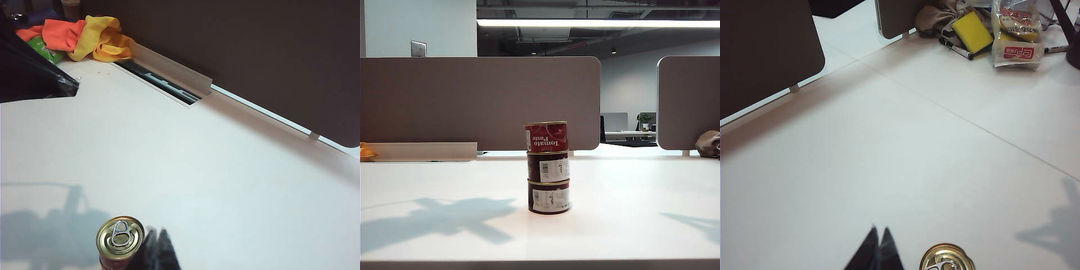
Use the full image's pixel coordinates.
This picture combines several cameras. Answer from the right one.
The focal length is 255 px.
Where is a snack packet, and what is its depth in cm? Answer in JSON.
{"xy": [1017, 33], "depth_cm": 63.9}
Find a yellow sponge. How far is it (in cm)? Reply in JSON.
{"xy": [973, 31], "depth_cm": 72.5}
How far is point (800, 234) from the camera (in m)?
0.394
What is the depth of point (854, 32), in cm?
92.0
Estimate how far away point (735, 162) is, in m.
0.512
